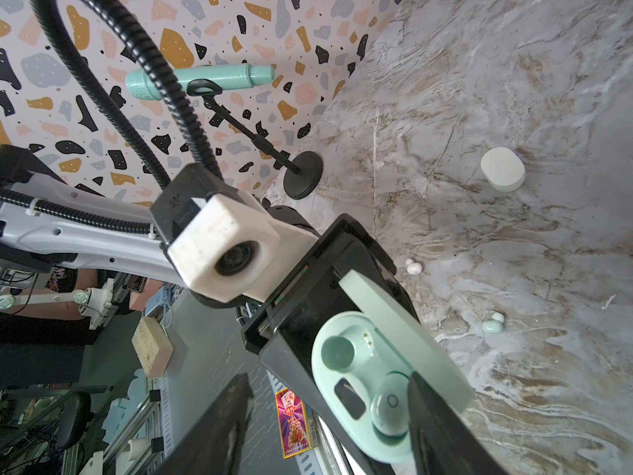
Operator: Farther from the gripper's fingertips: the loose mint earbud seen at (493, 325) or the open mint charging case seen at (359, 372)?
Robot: loose mint earbud
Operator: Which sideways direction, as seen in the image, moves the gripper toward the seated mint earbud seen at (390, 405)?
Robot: right
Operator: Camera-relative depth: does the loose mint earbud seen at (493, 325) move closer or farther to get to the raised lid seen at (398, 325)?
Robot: closer
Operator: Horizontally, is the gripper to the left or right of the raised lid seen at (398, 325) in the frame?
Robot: left
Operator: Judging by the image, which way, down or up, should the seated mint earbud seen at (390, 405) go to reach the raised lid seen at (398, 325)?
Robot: up
